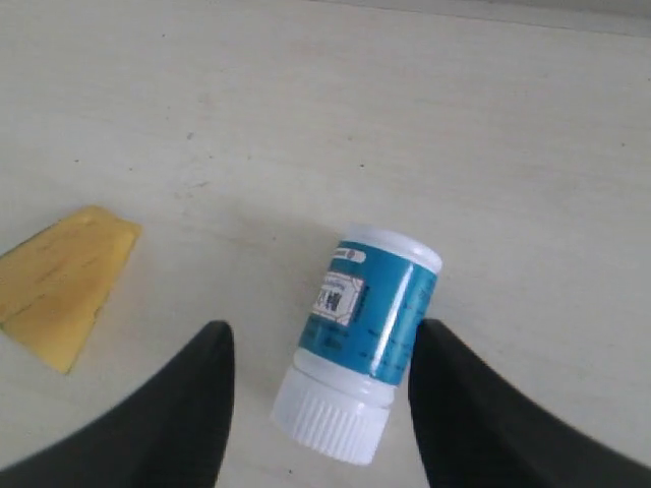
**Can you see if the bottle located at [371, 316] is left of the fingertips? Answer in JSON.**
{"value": false}

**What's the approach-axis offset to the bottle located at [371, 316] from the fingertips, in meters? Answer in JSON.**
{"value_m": 0.031}

